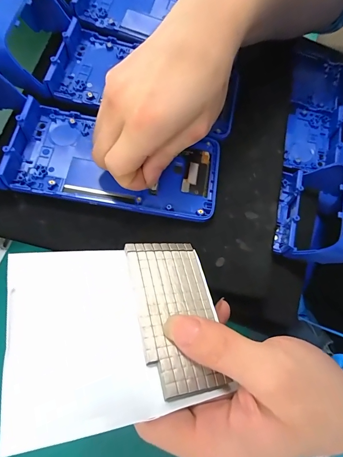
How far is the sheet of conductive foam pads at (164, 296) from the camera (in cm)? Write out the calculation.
Endpoints: (156, 242), (190, 395)
Actual size ≈ 9.5 cm
Size in the image = √((190 - 156)² + (395 - 242)²) = 157 px
Focal length ≈ 290 px
Depth = focal length × actual size / size in the image = 290 × 9.5 / 157 = 17.5 cm
